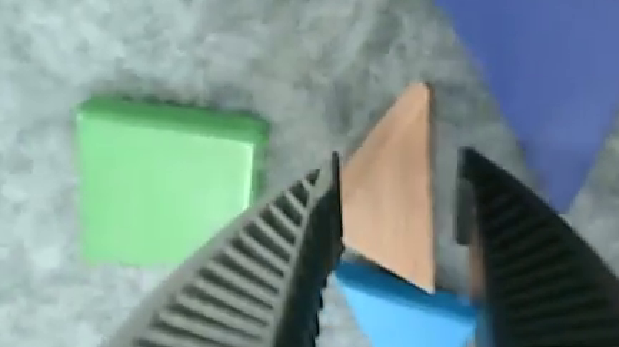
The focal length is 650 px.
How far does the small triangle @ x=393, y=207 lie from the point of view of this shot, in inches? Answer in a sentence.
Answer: Seen from the camera, the small triangle @ x=393, y=207 lies at a depth of 4.9 in.
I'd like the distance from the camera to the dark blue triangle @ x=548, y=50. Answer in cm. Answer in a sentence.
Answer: The dark blue triangle @ x=548, y=50 lies at roughly 10.6 cm from the camera.
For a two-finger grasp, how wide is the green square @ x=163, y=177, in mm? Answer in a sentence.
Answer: The width across the green square @ x=163, y=177 works out to 32 mm.
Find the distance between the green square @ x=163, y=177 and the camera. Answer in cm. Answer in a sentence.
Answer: The estimated depth of the green square @ x=163, y=177 from the camera is 11.9 cm.
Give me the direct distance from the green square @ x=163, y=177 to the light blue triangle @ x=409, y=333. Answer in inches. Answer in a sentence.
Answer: The 3D distance between the green square @ x=163, y=177 and the light blue triangle @ x=409, y=333 comes to 2.3 in.
